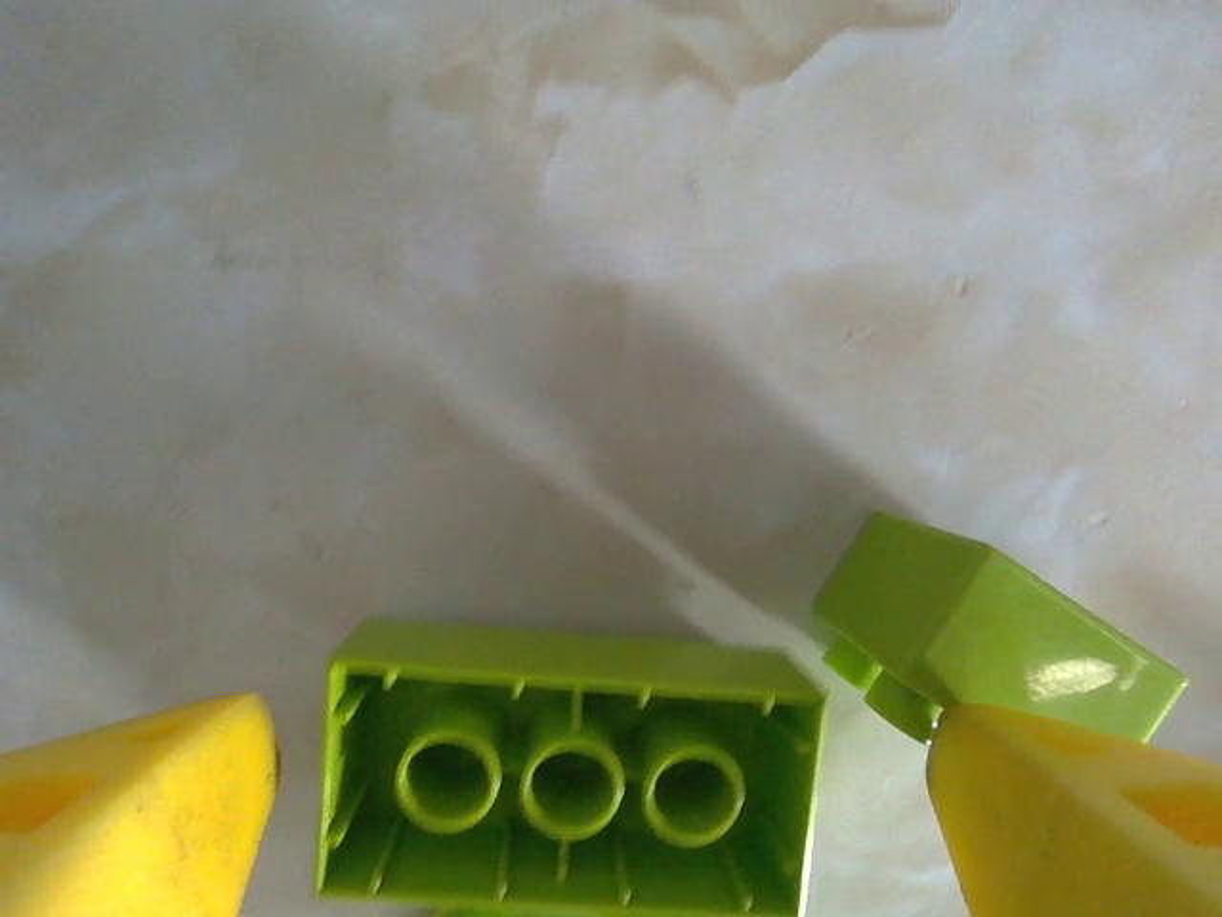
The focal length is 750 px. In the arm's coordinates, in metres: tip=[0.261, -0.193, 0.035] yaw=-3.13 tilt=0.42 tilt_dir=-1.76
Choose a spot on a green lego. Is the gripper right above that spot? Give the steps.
Green lego: pixel (575, 780)
Where the gripper would land: (602, 727)
Gap right in the image ≈ -0.003 m
Gap up in the image ≈ -0.009 m
Image right, in the arm's axes = (cos(yaw), sin(yaw)) = (cos(-3.13), sin(-3.13)) = (-1.000, -0.012)
Image up, in the arm's axes = (-sin(yaw), cos(yaw)) = (0.012, -1.000)
Move = gap right × image right + gap up × image up = -0.003 × (-1.000, -0.012) + (-0.009) × (0.012, -1.000) = (0.003, 0.009) m
New position = tip + move = (0.261, -0.193) + (0.003, 0.009) = (0.264, -0.184) m
Distance to move = √(0.003² + 0.009²) = 0.009 m
Lined up (within 0.02 m)? 0.009 < 0.02, so yes
